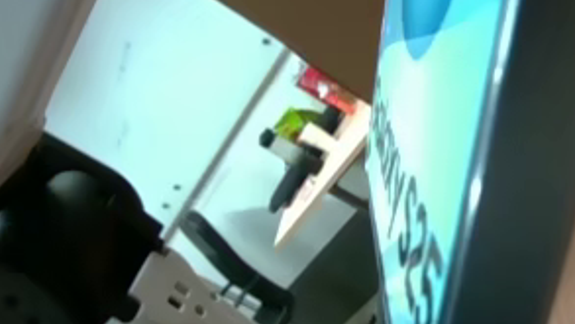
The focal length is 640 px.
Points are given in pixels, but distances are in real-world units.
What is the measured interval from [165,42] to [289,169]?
73.2cm

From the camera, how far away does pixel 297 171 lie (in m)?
2.569

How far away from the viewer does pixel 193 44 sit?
271.8 cm

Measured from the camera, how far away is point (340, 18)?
0.812 meters

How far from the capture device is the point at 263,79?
2.746m

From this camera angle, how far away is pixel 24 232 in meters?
0.298

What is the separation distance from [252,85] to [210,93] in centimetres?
18.4

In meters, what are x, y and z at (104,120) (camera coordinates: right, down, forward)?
(-0.782, -0.178, 2.976)

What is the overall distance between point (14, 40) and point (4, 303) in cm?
11.6

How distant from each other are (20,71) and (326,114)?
7.656ft

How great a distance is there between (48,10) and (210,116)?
8.696 ft

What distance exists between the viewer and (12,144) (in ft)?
0.956

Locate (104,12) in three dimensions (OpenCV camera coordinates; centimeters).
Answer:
(-70.7, -59.1, 270.6)

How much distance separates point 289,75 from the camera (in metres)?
2.737

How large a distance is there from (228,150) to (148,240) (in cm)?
262.7

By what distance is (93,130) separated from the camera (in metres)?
3.017

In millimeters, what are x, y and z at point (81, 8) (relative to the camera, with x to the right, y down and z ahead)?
(-80, -61, 273)

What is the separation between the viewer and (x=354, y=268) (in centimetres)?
328.1
